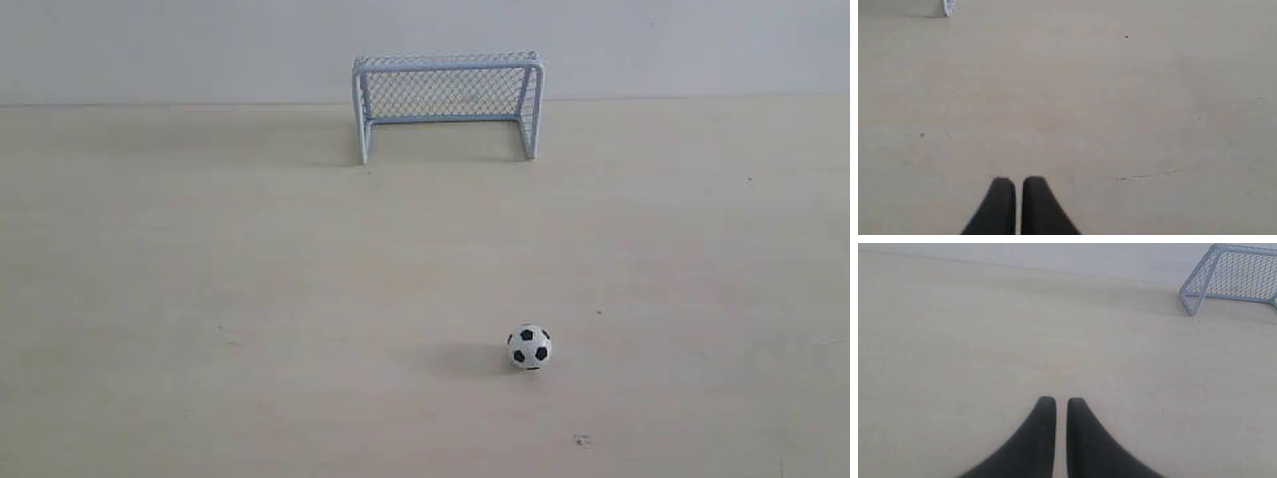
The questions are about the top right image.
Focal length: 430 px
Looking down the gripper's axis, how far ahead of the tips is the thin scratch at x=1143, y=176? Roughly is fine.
Roughly 20 cm.
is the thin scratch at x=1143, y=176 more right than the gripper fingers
Yes
